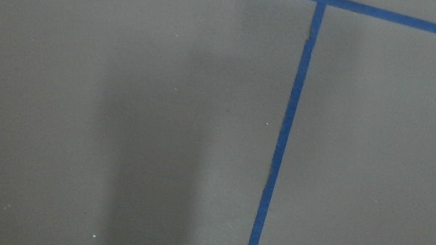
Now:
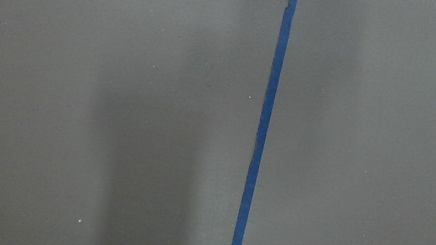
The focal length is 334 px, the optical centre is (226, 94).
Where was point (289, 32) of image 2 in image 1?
[309, 64]
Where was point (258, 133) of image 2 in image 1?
[273, 159]
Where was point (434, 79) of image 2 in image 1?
out of view
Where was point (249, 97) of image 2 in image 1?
[267, 124]
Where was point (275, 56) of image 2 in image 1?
[294, 86]
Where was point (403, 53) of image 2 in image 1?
[417, 90]
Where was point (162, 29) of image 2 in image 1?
[187, 54]
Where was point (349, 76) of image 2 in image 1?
[364, 109]
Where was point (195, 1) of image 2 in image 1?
[220, 29]
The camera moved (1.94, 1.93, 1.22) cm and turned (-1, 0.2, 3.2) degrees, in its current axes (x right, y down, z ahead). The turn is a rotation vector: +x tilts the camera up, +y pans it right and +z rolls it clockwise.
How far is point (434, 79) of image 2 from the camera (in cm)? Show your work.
In image 1: out of view, so can't triangulate
Estimated depth ≈ 32.6 cm
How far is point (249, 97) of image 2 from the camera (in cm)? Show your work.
In image 1: (267, 124)
Lens distortion: small
With the camera's turn undone = (267, 124) rotated by (1, -0.2, -3.2) degrees = (267, 116)
Parallax in y = 116 − 97 = 19 px
Pixels from centre = 116 − 94 = 22 px
Depth = (focal length × move down − pixels from centre × move ahead) ÷ parallax = (334 × 1.93 − 22 × 1.22) ÷ 19 = (644.62 − 26.84) ÷ 19 = 617.78 ÷ 19 = 32.5 cm
